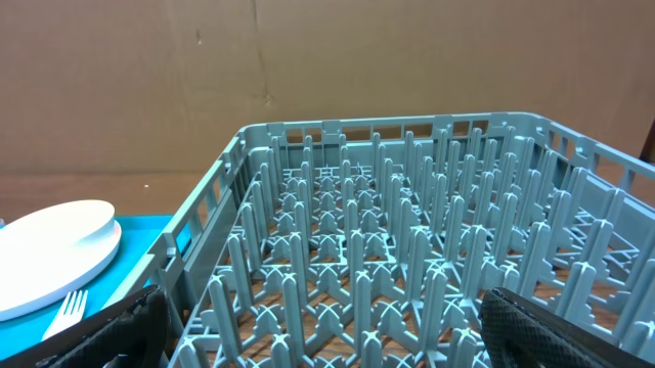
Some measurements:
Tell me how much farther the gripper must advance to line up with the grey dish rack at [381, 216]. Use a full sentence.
Projected onto the approach axis, the distance from the fingertips to the grey dish rack at [381, 216] comes to 31.0 cm.
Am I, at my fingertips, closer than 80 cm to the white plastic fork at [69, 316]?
Yes.
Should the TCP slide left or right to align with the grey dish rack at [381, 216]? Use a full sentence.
Relative to the end effector, the grey dish rack at [381, 216] falls on the right.
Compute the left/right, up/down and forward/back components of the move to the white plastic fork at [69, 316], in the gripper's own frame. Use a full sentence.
The hand-frame displacement from the fingertips to the white plastic fork at [69, 316] is 24.9 cm to the left, 18.0 cm down and 16.2 cm forward.
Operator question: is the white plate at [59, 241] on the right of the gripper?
No.
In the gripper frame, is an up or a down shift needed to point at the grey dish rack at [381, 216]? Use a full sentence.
In the tool frame, the vertical direction toward the grey dish rack at [381, 216] is down.
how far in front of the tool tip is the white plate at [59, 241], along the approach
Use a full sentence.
The approach-axis offset between the TCP and the white plate at [59, 241] is 23.3 cm.
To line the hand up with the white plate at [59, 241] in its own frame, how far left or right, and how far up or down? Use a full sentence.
The in-plane displacement from the gripper axis to the white plate at [59, 241] amounts to 29.8 cm to the left and 14.3 cm down.
